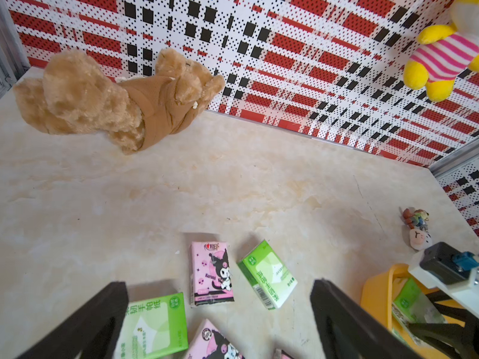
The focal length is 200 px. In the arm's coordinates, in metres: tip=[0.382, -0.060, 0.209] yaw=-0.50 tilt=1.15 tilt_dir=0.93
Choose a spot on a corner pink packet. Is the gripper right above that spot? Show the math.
Corner pink packet: pixel (210, 277)
Where the gripper would land: (173, 322)
Gap right in the image ≈ 0.041 m
Gap up in the image ≈ 0.045 m
Image right, in the arm's axes = (cos(yaw), sin(yaw)) = (cos(-0.50), sin(-0.50)) = (0.878, -0.479)
Image up, in the arm's axes = (-sin(yaw), cos(yaw)) = (0.479, 0.878)
Move = gap right × image right + gap up × image up = 0.041 × (0.878, -0.479) + 0.045 × (0.479, 0.878) = (0.058, 0.020) m
Goal = tip + move = (0.382, -0.060) + (0.058, 0.020) = (0.440, -0.040) m
Distance to move = √(0.058² + 0.020²) = 0.061 m
Lined up (within 0.02 m)? 0.061 ≥ 0.02, so no
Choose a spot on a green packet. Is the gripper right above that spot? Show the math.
Green packet: pixel (272, 281)
Where the gripper would land: (173, 322)
Gap right in the image ≈ 0.130 m
Gap up in the image ≈ 0.046 m
Image right, in the arm's axes = (cos(yaw), sin(yaw)) = (cos(-0.50), sin(-0.50)) = (0.878, -0.479)
Image up, in the arm's axes = (-sin(yaw), cos(yaw)) = (0.479, 0.878)
Move = gap right × image right + gap up × image up = 0.130 × (0.878, -0.479) + 0.046 × (0.479, 0.878) = (0.136, -0.022) m
Goal = tip + move = (0.382, -0.060) + (0.136, -0.022) = (0.518, -0.082) m
Distance to move = √(0.136² + (-0.022)²) = 0.138 m
Lined up (within 0.02 m)? 0.138 ≥ 0.02, so no
